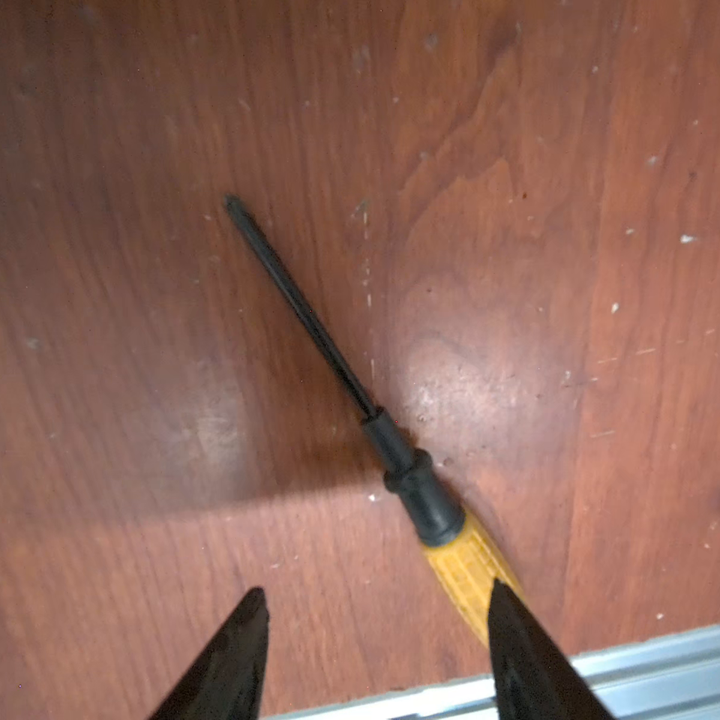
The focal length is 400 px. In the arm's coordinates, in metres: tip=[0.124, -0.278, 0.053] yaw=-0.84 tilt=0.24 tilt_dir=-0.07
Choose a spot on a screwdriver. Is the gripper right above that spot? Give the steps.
Screwdriver: pixel (460, 551)
Going straight down, the gripper lands at: (363, 488)
Offset right in the image ≈ 0.028 m
Offset up in the image ≈ -0.010 m
Image right, in the arm's axes = (cos(yaw), sin(yaw)) = (cos(-0.84), sin(-0.84)) = (0.667, -0.745)
Image up, in the arm's axes = (-sin(yaw), cos(yaw)) = (0.745, 0.667)
Move = offset right × image right + offset up × image up = 0.028 × (0.667, -0.745) + (-0.010) × (0.745, 0.667) = (0.011, -0.028) m
Target = tip + move = (0.124, -0.278) + (0.011, -0.028) = (0.135, -0.306) m
Distance to move = √(0.011² + (-0.028)²) = 0.030 m
Lined up (within 0.02 m)? 0.030 ≥ 0.02, so no
